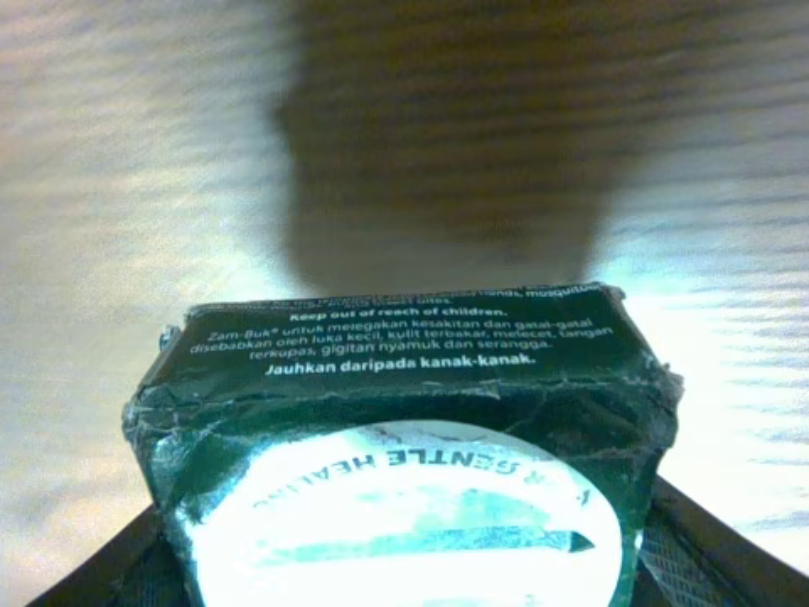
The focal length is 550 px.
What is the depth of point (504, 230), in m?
0.10
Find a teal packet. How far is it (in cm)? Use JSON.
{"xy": [401, 447], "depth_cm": 5.8}
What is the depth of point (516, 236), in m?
0.10
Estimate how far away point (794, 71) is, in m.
0.08
